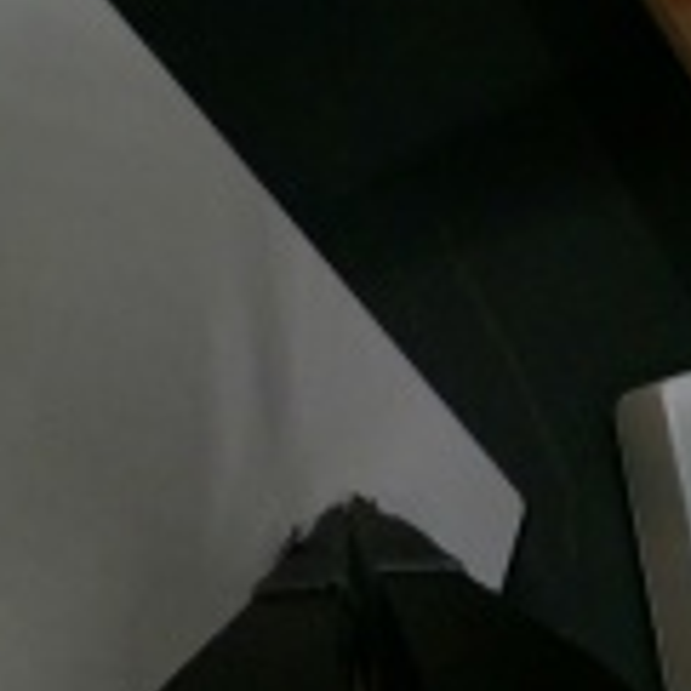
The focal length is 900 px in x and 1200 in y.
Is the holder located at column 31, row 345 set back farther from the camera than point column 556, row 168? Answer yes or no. no
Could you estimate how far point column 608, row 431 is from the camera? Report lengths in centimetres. 22.0 cm
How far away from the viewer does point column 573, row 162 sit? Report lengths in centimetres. 24.5 cm
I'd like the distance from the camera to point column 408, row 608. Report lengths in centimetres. 10.5 cm
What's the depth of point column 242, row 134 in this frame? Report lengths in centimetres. 26.0 cm
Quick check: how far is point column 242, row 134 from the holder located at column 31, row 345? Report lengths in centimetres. 15.8 cm
